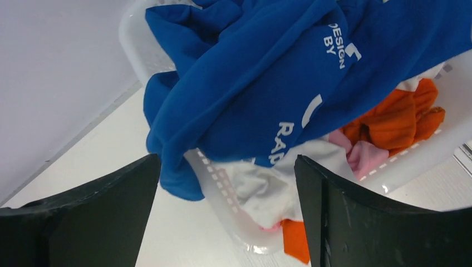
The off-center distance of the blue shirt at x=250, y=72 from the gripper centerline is 17 mm to the right.
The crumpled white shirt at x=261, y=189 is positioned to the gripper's right.
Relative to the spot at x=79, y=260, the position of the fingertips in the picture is higher.
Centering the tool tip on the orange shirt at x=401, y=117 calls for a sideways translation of 158 mm to the right.
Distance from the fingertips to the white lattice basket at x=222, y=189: 108 mm.
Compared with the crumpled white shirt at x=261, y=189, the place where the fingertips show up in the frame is higher.
